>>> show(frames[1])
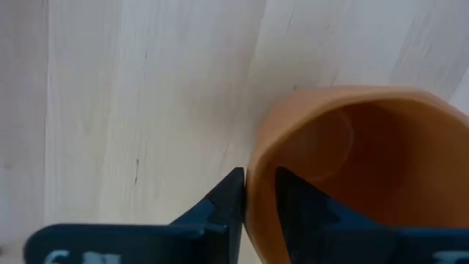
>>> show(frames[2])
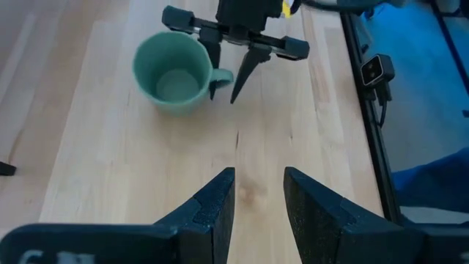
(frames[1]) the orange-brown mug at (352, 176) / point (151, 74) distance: 6 inches
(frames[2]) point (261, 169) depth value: 14 inches
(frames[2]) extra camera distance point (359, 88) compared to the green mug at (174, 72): 3 inches
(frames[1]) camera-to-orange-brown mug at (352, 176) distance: 6 inches
